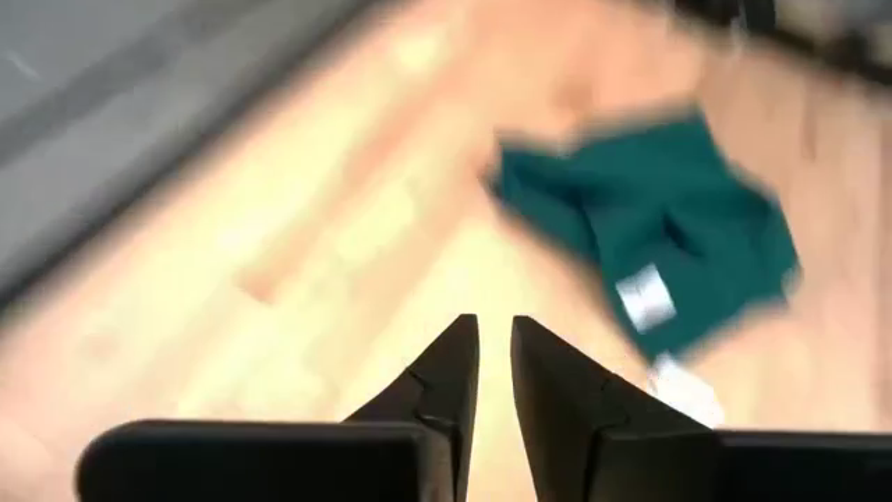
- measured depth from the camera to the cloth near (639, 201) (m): 0.402
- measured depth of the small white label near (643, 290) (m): 0.387
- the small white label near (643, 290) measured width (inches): 1.5
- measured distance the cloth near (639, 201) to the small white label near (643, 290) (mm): 80
